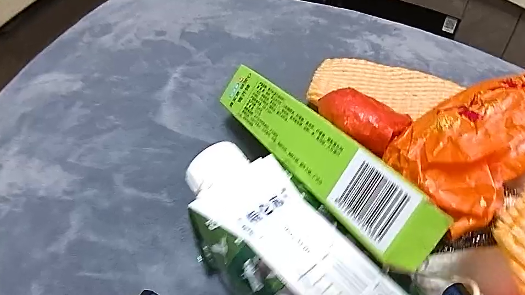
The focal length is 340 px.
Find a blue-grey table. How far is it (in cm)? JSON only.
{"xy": [41, 186], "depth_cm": 17.5}
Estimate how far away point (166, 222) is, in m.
0.17
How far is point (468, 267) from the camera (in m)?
0.11
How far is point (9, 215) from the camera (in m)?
0.16
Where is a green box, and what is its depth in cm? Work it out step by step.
Location: (332, 169)
Edge pixels: (307, 191), (353, 139)
Apparent size = √((353 - 307)² + (191 - 139)²) = 69 px
Real size ≈ 2.8 cm
Distance = focal length · real size / apparent size = 340 · 2.8 / 69 = 13.8 cm
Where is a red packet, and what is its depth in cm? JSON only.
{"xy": [362, 114], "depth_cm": 17.9}
